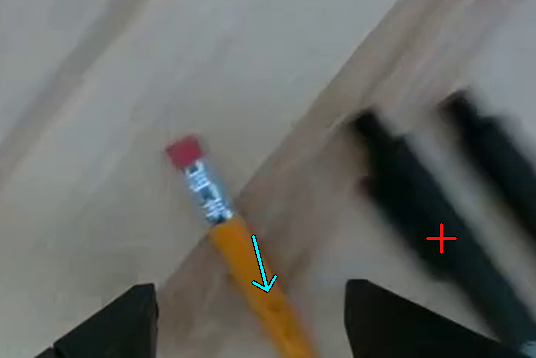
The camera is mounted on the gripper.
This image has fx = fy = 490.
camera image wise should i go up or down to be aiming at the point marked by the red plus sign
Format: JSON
{"result": "up"}
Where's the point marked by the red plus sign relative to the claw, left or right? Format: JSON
{"result": "right"}
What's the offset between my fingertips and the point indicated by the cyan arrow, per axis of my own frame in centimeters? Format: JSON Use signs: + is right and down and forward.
{"right_cm": 0.4, "down_cm": -0.2, "forward_cm": -0.1}
